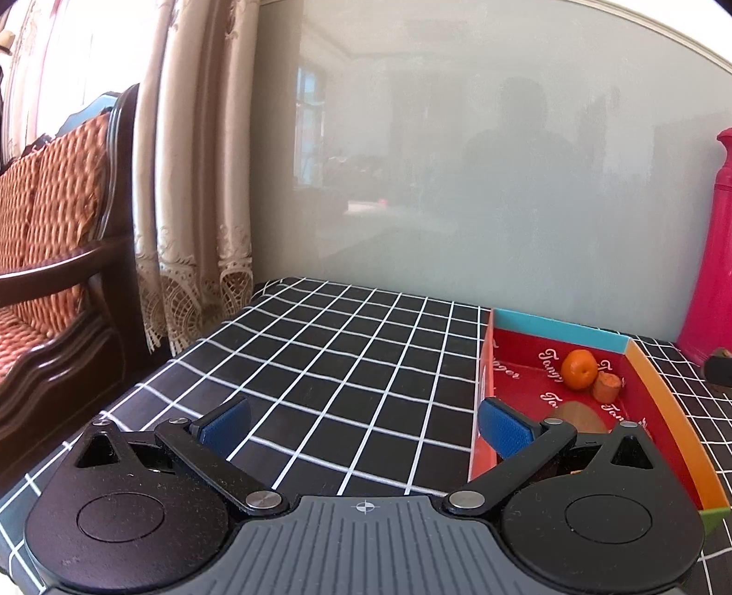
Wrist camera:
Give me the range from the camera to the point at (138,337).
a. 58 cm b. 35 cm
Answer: a.
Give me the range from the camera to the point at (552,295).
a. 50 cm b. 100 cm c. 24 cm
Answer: a.
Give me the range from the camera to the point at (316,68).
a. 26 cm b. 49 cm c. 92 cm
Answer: b.
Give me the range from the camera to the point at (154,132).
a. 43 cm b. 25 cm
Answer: a.
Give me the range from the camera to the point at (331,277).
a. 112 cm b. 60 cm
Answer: b.
